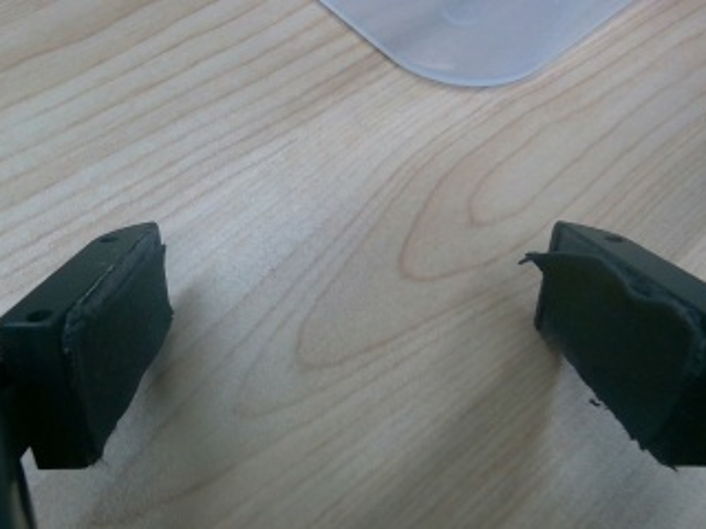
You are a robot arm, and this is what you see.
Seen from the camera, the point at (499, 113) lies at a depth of 12.9cm.
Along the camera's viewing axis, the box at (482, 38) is 13.8cm out.
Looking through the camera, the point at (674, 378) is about 6.7cm away.
